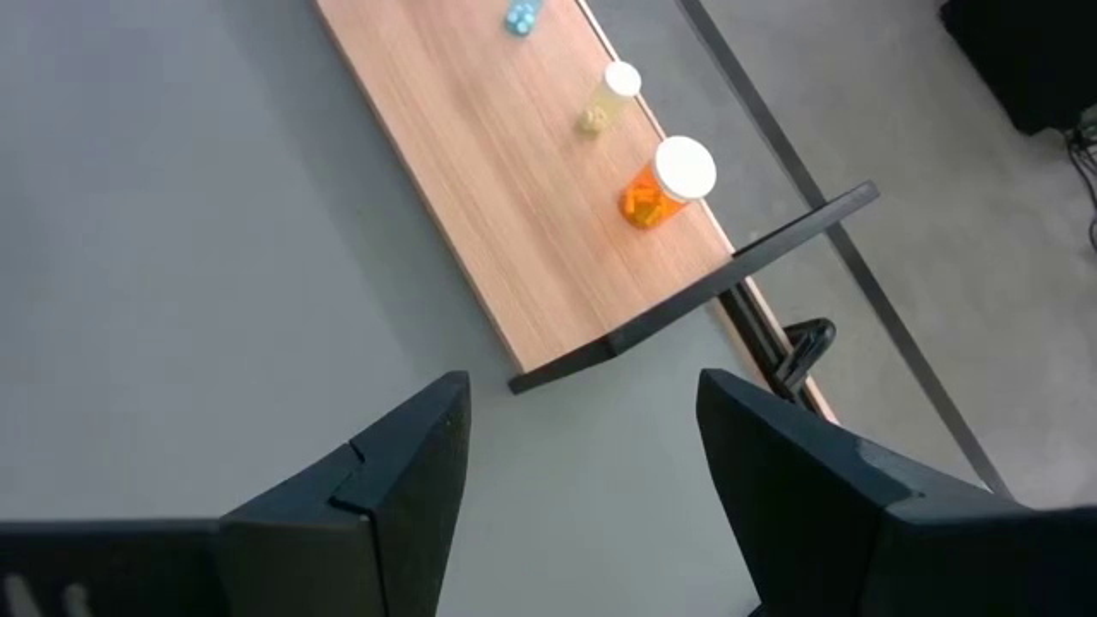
(1) Does the orange bottle at pixel [672, 182] stay within the width that fits between gripper fingers opened to 0.052 m? (yes/no)
Solution: yes
(2) As seen in the frame, should the pale yellow bottle at pixel [619, 86] be carried up or down to reach the orange bottle at pixel [672, 182]?
Solution: down
